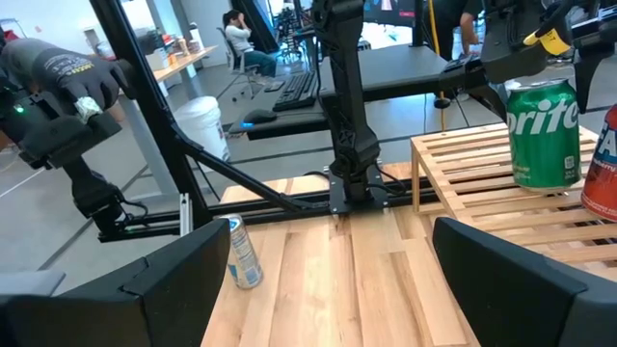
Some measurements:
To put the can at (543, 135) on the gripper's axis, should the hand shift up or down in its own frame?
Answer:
Down.
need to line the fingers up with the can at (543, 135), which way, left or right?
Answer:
Right.
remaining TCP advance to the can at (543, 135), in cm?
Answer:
Roughly 24.2 cm.
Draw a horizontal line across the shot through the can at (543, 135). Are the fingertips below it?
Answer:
Yes.
